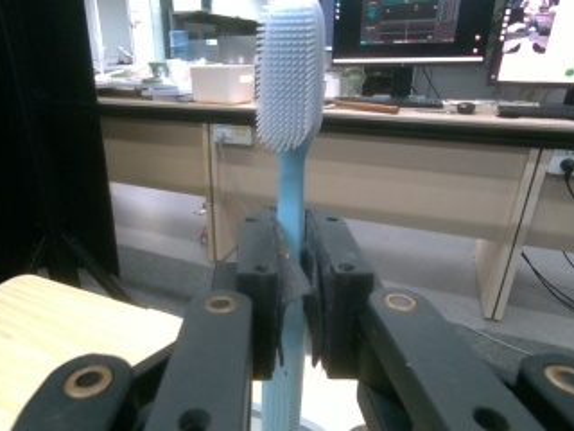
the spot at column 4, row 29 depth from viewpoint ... 1.09 meters
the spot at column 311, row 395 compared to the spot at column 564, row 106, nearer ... the spot at column 311, row 395
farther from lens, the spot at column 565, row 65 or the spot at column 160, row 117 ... the spot at column 565, row 65
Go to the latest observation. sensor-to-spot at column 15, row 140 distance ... 1.25 meters
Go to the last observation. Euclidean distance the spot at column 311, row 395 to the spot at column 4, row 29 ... 1.34 meters
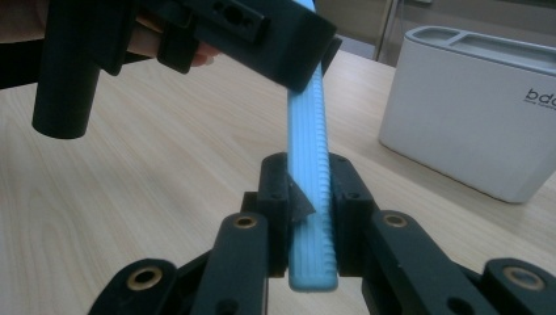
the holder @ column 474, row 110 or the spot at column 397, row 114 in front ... the holder @ column 474, row 110
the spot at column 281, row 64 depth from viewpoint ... 0.09 meters
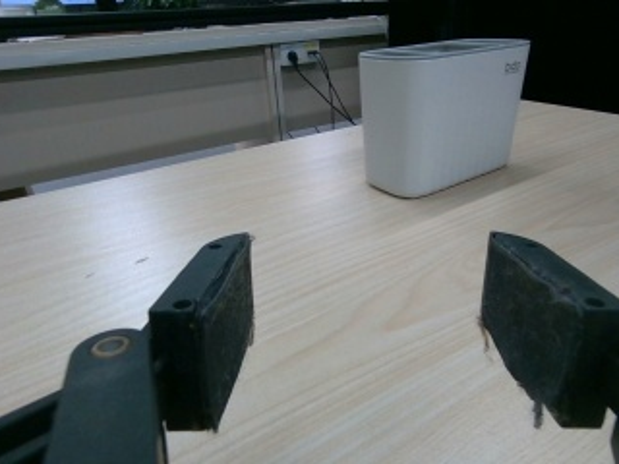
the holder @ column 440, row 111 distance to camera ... 0.31 meters
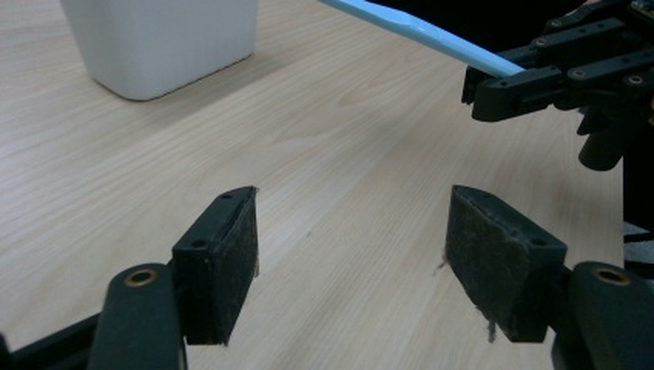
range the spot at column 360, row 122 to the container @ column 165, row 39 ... 0.16 meters
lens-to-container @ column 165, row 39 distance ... 0.23 meters
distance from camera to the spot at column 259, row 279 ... 0.18 meters
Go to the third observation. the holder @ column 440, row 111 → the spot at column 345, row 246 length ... 0.13 meters
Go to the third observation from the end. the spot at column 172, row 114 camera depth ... 0.34 meters
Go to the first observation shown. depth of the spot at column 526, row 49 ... 1.44 meters
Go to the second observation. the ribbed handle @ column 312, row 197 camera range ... 0.08 meters
